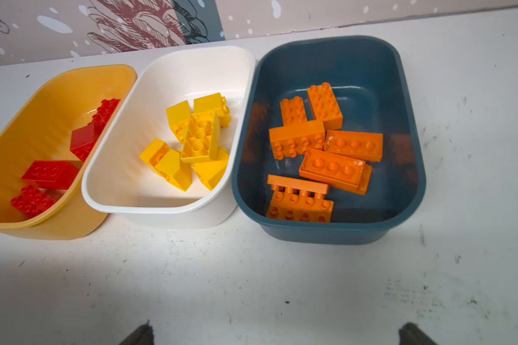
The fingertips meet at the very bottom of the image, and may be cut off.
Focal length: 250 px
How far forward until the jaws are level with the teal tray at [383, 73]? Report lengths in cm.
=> Approx. 27.1 cm.
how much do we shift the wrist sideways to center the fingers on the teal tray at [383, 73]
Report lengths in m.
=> Close to 0.128 m right.
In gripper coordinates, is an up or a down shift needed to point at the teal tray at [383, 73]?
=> Move the gripper up.
